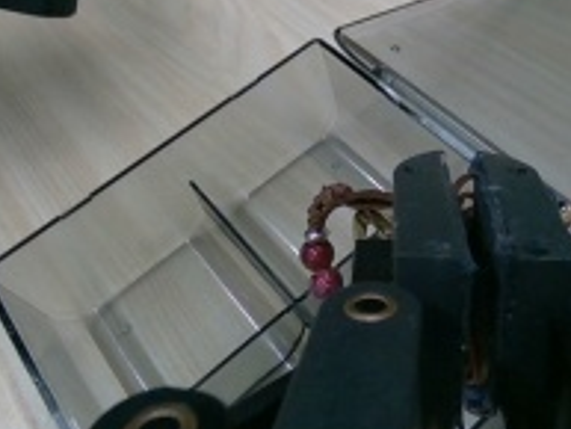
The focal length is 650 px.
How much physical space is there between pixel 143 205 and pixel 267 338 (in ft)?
0.187

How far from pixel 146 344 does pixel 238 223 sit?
1.96 inches

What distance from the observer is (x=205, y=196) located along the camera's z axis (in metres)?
0.219

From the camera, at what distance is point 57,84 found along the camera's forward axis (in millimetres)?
306

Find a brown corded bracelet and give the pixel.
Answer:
(350, 211)

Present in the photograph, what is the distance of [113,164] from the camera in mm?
270

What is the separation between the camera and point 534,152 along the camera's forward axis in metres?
0.221

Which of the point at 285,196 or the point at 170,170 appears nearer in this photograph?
the point at 170,170

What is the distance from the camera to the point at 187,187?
0.725 ft

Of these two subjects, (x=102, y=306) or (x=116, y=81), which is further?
(x=116, y=81)

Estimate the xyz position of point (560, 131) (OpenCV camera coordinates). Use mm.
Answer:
(101, -30, 222)

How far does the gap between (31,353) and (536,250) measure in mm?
149

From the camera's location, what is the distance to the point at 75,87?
0.301 m

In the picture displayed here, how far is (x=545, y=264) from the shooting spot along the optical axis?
0.062 meters

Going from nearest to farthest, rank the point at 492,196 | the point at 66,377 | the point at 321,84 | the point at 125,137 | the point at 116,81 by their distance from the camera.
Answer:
the point at 492,196, the point at 66,377, the point at 321,84, the point at 125,137, the point at 116,81

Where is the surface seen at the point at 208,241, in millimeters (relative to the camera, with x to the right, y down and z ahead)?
(-26, 9, 236)

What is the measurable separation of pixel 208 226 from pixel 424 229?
173mm

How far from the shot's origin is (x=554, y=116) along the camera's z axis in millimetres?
226
